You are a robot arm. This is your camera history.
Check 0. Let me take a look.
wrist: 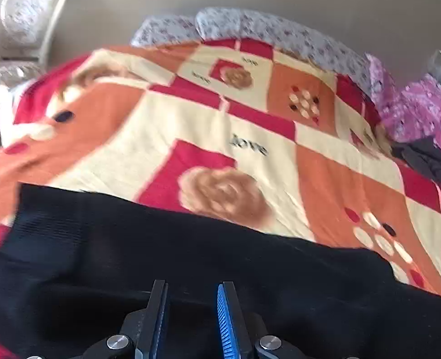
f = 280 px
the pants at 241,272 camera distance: 16.9 cm
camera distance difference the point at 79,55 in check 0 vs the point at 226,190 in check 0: 103.7 cm
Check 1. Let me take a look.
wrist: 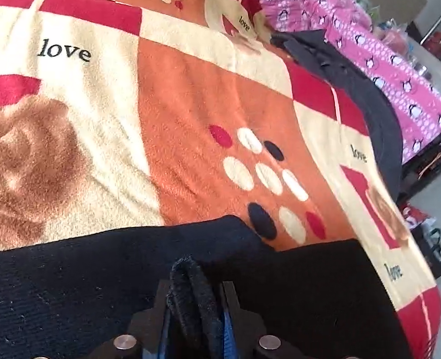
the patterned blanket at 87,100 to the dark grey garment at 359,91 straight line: 77.7 cm
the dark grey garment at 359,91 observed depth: 74.2 cm
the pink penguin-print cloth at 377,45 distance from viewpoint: 92.0 cm
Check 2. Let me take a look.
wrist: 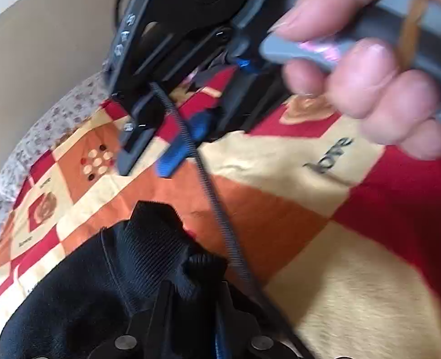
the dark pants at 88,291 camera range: 13.3 cm
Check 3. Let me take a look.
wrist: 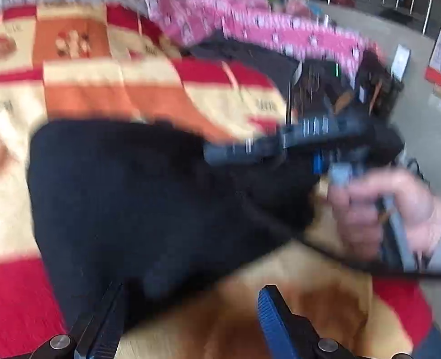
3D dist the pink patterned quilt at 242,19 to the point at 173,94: 99.1 cm
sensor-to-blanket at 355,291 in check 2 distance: 12.0 cm
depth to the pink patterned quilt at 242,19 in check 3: 120.4 cm
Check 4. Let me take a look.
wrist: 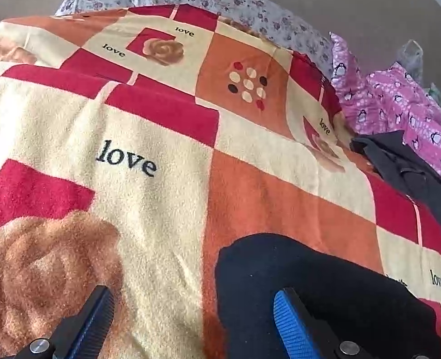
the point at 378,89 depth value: 119.3 cm
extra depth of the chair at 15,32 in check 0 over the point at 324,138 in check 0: 57.1 cm
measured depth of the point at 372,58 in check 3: 94.8 cm
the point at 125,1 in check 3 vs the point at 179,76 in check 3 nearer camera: the point at 179,76 in check 3
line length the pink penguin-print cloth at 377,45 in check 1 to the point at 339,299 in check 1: 115.4 cm
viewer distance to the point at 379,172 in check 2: 17.6 cm
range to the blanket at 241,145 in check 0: 40.3 cm
